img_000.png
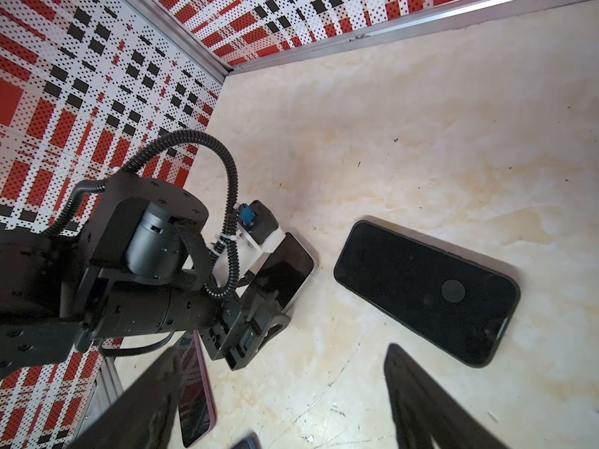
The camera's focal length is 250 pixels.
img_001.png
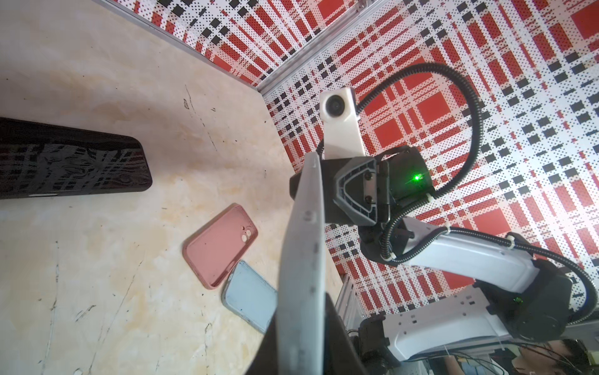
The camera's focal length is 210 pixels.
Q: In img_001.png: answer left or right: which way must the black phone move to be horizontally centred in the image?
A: Right
